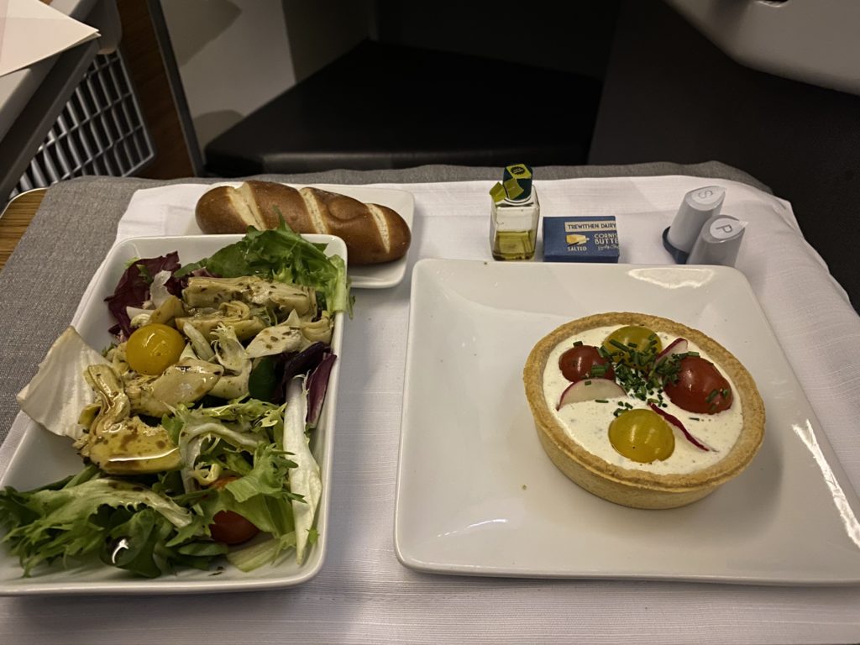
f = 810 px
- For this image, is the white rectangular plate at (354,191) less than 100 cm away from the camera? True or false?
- True
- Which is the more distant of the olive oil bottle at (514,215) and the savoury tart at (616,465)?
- The olive oil bottle lies farther out.
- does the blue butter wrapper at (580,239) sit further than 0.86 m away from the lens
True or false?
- False
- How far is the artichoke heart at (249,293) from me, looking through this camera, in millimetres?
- About 411 mm.
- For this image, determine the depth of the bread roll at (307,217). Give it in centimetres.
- Around 46.8 cm.
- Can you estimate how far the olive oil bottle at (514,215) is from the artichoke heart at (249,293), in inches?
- Somewhere around 5.9 in.
